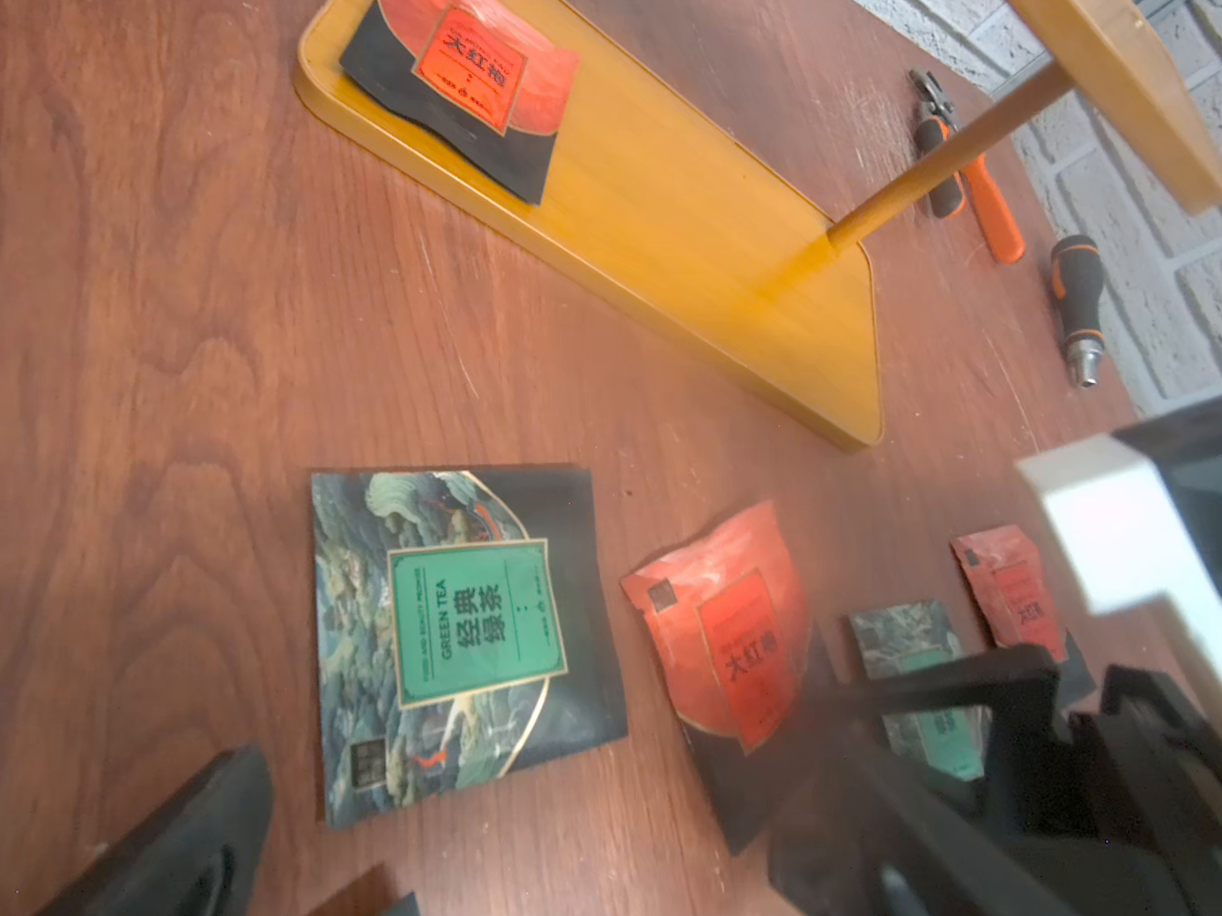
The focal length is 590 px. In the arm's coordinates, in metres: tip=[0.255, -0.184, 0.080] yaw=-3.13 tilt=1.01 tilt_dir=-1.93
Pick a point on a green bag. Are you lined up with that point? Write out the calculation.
Green bag: at (476, 645)
Where the gripper would land if lowered straight down: (414, 751)
Error right in the image ≈ 0.015 m
Error up in the image ≈ 0.025 m
Image right, in the arm's axes = (cos(yaw), sin(yaw)) = (cos(-3.13), sin(-3.13)) = (-1.000, -0.012)
Image up, in the arm's axes = (-sin(yaw), cos(yaw)) = (0.012, -1.000)
Move = error right × image right + error up × image up = 0.015 × (-1.000, -0.012) + 0.025 × (0.012, -1.000) = (-0.015, -0.025) m
Goal = tip + move = (0.255, -0.184) + (-0.015, -0.025) = (0.240, -0.209) m
Distance to move = √((-0.015)² + (-0.025)²) = 0.029 m
Lined up (within 0.02 m)? 0.029 ≥ 0.02, so no
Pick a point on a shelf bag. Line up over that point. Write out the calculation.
Shelf bag: at (460, 68)
Where the gripper would land if lowered straight down: (414, 751)
Error right in the image ≈ -0.007 m, ignoring height (the point only appears right of the landing spot because of the viewpoint)
Error up in the image ≈ 0.216 m
Image right, in the arm's axes = (cos(yaw), sin(yaw)) = (cos(-3.13), sin(-3.13)) = (-1.000, -0.012)
Image up, in the arm's axes = (-sin(yaw), cos(yaw)) = (0.012, -1.000)
Move = error right × image right + error up × image up = -0.007 × (-1.000, -0.012) + 0.216 × (0.012, -1.000) = (0.010, -0.216) m
Goal = tip + move = (0.255, -0.184) + (0.010, -0.216) = (0.265, -0.400) m
Distance to move = √(0.010² + (-0.216)²) = 0.216 m
Lined up before the move (within 0.02 m)? 0.216 ≥ 0.02, so no
